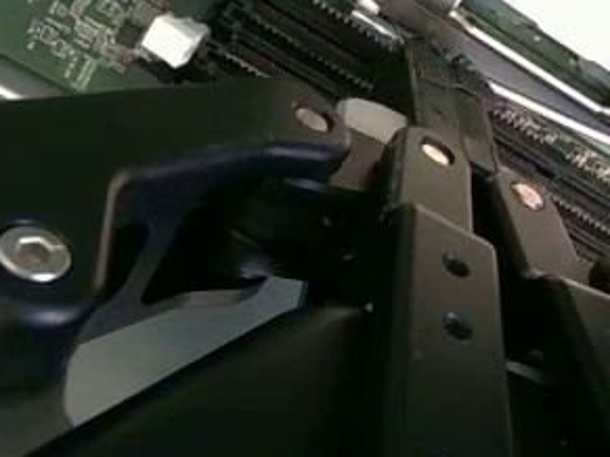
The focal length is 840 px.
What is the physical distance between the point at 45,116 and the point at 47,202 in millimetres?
14

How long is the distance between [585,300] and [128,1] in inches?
4.14

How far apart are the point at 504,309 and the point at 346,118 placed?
0.037 metres

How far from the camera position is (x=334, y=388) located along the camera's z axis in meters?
0.079

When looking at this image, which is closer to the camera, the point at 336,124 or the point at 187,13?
the point at 336,124

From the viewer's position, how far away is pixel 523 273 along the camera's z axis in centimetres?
10.4

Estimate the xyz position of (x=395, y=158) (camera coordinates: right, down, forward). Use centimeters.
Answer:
(1.2, -1.0, 11.2)

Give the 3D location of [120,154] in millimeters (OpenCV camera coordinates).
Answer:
(-19, -8, 88)

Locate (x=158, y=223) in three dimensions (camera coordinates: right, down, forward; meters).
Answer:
(-0.016, -0.001, 0.093)

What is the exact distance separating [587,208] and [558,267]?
2.79 inches

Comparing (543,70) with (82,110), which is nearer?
(82,110)

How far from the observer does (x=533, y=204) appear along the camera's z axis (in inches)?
4.78

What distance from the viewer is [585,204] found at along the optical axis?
172mm

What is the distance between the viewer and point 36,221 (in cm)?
7.6

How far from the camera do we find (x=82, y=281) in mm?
73

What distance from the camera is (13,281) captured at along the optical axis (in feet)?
0.229

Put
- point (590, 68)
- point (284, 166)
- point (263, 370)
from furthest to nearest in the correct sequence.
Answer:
point (590, 68)
point (284, 166)
point (263, 370)

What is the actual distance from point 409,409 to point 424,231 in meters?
0.028

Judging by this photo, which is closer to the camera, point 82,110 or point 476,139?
point 82,110

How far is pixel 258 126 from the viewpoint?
4.03 inches

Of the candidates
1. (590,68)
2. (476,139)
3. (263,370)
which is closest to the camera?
(263,370)

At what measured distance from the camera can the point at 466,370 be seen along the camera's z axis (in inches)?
3.06
